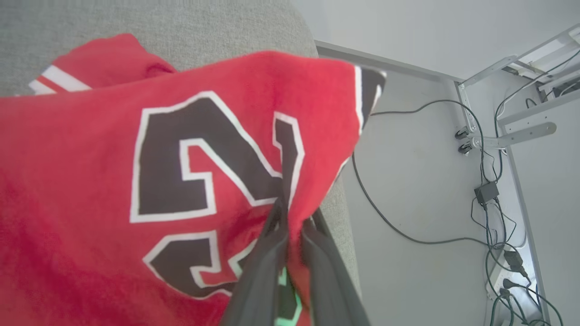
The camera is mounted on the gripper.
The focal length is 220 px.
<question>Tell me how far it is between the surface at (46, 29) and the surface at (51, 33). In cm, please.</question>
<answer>0.8 cm.</answer>
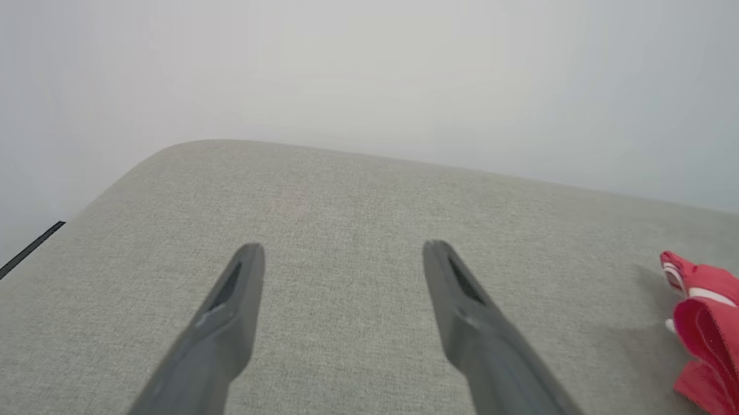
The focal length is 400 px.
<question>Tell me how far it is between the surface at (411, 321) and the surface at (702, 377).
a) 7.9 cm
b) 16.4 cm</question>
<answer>b</answer>
